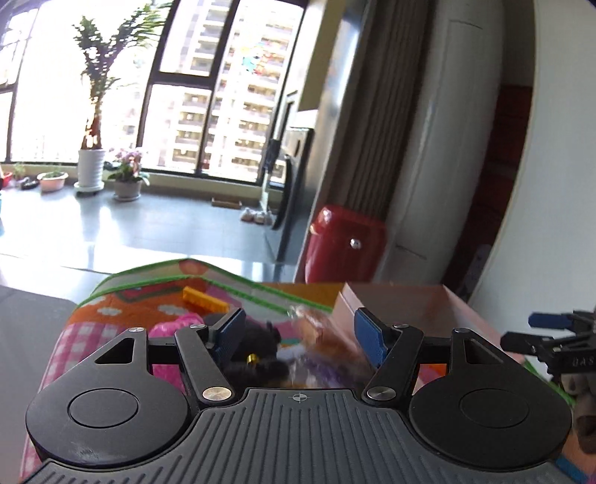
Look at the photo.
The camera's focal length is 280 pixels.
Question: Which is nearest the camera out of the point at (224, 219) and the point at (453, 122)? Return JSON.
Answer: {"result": "point at (453, 122)"}

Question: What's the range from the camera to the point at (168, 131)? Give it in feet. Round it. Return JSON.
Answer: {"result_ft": 8}

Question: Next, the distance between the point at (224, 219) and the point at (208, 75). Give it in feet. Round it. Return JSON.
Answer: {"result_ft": 5}

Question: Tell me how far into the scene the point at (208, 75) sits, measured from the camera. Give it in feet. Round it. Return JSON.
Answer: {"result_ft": 8}

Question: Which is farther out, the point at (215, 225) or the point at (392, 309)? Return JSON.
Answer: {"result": "point at (215, 225)"}

